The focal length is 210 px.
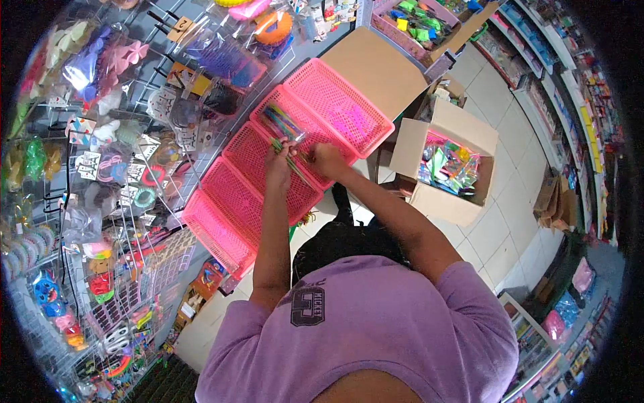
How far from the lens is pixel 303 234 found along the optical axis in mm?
1290

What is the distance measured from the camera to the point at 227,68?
25.9 centimetres

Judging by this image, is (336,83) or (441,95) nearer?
(336,83)

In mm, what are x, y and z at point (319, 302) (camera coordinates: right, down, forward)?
(5, 126, 247)

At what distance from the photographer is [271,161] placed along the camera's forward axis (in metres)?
0.431

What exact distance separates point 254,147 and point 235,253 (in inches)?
14.05

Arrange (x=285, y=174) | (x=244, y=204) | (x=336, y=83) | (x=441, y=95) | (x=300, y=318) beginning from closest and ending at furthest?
(x=300, y=318), (x=285, y=174), (x=336, y=83), (x=244, y=204), (x=441, y=95)

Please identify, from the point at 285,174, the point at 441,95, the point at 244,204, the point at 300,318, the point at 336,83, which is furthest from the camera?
the point at 441,95

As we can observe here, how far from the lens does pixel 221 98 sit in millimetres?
347

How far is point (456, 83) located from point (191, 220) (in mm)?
1668

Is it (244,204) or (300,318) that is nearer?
(300,318)

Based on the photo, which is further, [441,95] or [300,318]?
[441,95]

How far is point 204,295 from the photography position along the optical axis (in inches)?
53.35

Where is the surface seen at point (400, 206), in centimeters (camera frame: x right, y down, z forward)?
(16.6, 0.2, 38.3)

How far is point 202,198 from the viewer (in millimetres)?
615

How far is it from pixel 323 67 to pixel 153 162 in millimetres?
507

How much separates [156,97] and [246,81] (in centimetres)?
18.3

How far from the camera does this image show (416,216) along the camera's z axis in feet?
1.194

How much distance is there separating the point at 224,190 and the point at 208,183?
0.064 meters

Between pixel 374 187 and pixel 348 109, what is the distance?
266 millimetres

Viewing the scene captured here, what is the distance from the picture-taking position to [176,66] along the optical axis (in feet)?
0.684

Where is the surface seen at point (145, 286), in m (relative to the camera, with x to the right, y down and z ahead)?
(-0.765, 0.368, 0.639)

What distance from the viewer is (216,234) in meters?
0.649
